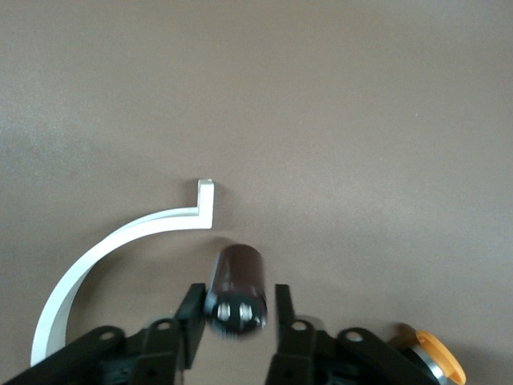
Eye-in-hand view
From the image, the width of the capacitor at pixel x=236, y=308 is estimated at 2.5 cm.
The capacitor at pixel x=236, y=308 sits 13.0 cm from the camera.
